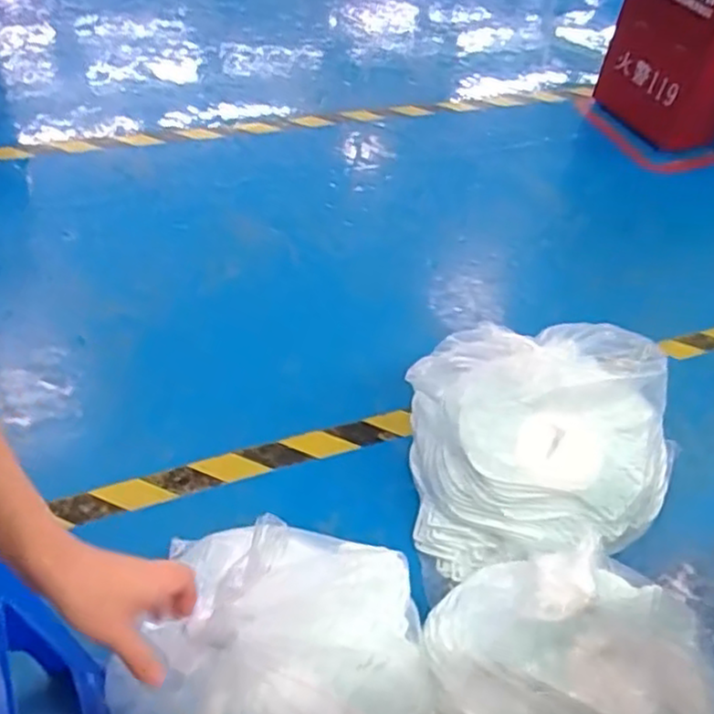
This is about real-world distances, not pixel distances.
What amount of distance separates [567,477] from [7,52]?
213.3cm

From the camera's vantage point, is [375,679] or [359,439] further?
[359,439]

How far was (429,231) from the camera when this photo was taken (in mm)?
1661

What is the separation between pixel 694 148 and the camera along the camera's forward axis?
76.51 inches

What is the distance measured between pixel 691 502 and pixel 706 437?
0.13 metres

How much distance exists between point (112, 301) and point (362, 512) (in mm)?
641

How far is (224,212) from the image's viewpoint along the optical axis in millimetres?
1582

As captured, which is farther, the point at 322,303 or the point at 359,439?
the point at 322,303

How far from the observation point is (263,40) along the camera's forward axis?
213.8 cm

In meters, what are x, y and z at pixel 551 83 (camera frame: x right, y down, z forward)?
(0.693, -0.972, 2.510)

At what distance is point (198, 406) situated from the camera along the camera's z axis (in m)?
1.25

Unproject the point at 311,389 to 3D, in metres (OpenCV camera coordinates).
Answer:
(-0.083, 0.060, 1.299)

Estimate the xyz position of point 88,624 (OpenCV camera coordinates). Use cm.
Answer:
(-17.8, 17.7, 46.7)

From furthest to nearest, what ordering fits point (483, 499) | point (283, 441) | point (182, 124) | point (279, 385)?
point (182, 124) > point (279, 385) > point (283, 441) > point (483, 499)

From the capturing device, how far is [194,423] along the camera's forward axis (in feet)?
4.01

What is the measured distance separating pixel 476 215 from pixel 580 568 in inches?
43.71

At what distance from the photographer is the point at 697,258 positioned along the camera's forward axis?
5.477 ft

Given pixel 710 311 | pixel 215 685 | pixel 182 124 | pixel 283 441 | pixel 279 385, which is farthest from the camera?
pixel 182 124

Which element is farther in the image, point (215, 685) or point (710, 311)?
point (710, 311)

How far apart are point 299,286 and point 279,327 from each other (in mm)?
121

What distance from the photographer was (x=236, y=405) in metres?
1.26

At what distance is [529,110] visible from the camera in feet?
6.91

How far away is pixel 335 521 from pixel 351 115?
4.220 ft
